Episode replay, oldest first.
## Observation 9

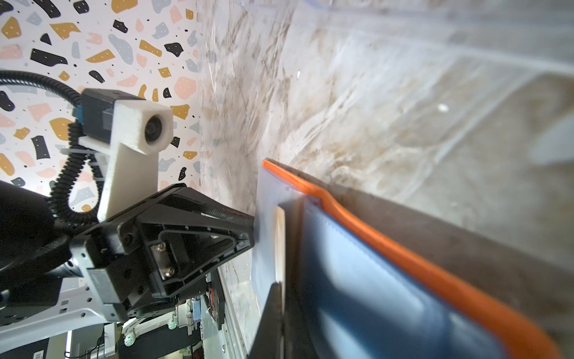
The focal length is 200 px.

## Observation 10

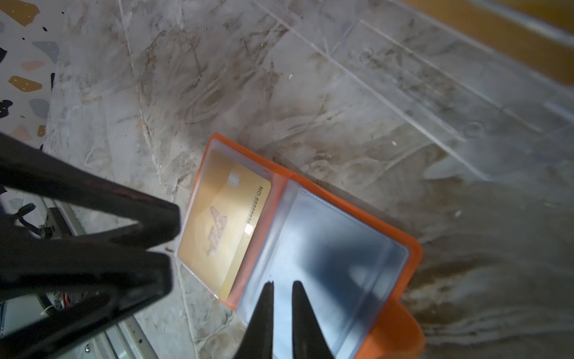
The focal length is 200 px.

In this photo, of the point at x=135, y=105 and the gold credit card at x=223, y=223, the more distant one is the point at x=135, y=105.
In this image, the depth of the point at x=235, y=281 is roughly 14 centimeters.
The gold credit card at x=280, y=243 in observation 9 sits 11 centimeters from the camera.
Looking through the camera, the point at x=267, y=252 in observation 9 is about 14 centimeters away.
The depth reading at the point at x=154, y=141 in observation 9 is 15 centimeters.
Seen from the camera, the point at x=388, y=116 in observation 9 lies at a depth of 7 centimeters.
